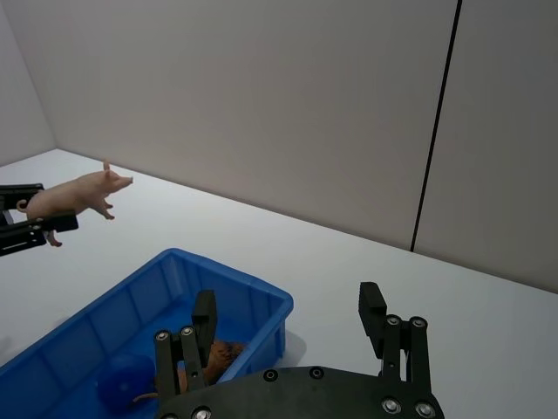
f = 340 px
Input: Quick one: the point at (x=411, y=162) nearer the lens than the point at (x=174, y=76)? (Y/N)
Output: Y
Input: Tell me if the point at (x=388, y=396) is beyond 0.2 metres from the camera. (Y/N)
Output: N
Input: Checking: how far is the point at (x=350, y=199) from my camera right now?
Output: About 0.524 metres from the camera.
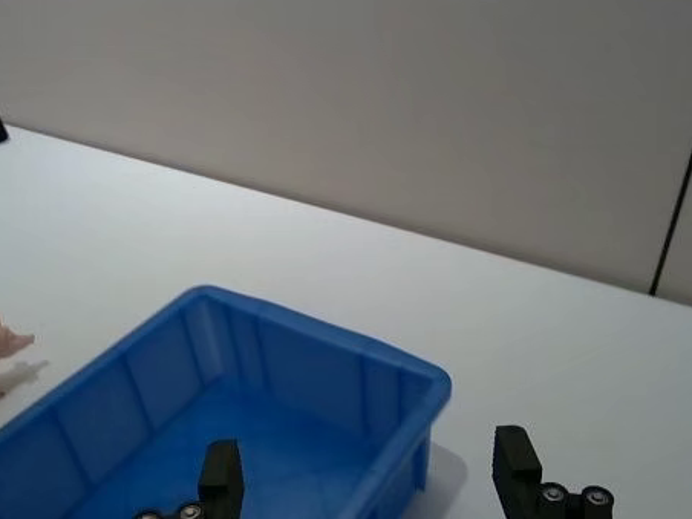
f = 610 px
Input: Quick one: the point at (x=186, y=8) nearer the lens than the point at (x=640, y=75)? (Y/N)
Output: N
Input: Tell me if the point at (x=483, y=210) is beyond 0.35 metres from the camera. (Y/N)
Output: Y
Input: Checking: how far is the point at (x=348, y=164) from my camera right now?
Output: About 0.572 metres from the camera.
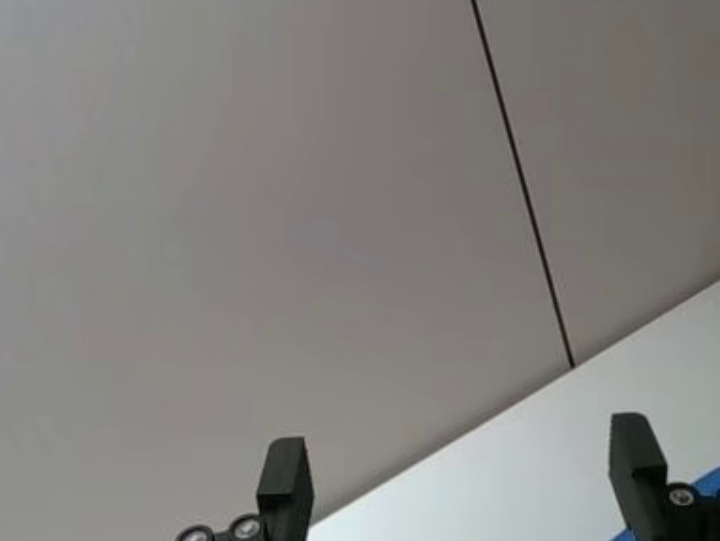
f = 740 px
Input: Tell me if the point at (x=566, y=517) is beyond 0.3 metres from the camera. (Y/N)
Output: Y
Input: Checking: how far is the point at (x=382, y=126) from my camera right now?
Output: About 0.495 metres from the camera.
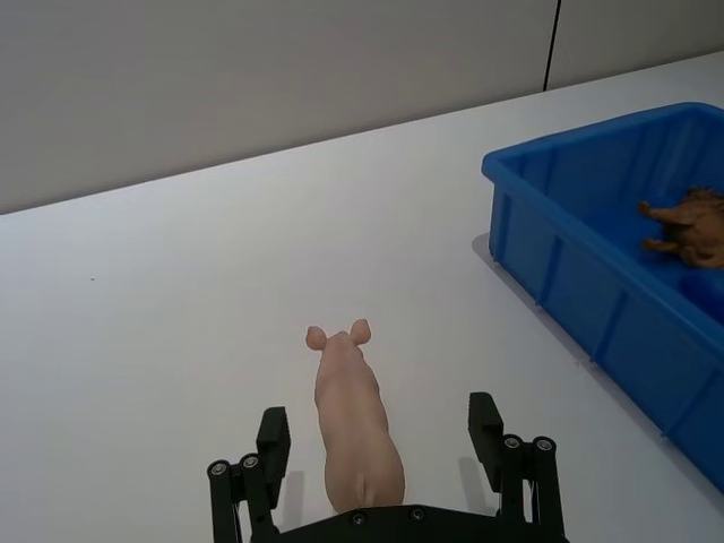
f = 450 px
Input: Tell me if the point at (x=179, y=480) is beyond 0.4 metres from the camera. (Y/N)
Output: N
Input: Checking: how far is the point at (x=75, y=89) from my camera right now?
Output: About 0.370 metres from the camera.
